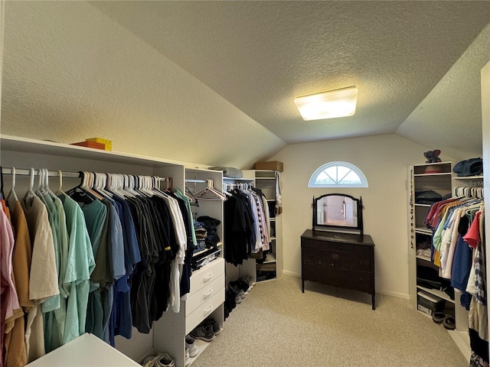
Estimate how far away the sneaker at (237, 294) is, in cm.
285.4
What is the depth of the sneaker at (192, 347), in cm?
190.1
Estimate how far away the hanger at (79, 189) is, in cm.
123.8
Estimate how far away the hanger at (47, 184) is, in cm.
106.4
